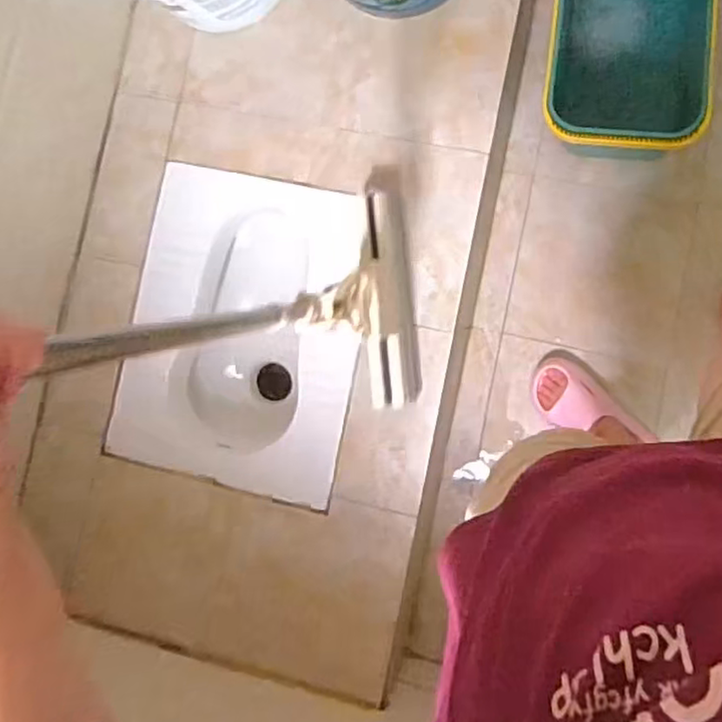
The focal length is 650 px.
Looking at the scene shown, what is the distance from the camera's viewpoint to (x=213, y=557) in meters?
1.162

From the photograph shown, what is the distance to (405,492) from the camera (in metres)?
1.074

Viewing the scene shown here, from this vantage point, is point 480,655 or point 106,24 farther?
point 106,24

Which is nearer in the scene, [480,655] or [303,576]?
[480,655]

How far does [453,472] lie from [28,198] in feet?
2.744

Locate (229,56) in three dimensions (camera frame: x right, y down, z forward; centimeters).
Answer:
(-22.7, -53.3, 110.5)

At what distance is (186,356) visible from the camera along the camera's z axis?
4.005 ft

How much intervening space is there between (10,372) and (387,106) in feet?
2.784

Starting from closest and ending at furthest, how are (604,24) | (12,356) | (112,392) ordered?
1. (12,356)
2. (604,24)
3. (112,392)

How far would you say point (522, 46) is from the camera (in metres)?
1.079

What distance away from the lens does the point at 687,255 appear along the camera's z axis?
1.046m

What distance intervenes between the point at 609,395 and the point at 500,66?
593 millimetres

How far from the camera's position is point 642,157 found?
1.042 meters

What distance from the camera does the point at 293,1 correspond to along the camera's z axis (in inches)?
42.69

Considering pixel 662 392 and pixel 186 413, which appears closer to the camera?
pixel 662 392

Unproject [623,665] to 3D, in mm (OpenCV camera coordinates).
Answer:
(106, 118, 270)

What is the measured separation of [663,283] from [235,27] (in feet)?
2.847

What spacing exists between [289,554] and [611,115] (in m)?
0.921

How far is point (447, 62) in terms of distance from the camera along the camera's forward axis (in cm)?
98.5

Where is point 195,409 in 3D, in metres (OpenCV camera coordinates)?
(-0.278, 0.071, 1.240)

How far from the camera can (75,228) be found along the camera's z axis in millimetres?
1180

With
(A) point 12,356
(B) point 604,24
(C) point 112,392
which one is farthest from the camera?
(C) point 112,392

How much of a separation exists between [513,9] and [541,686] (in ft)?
3.157
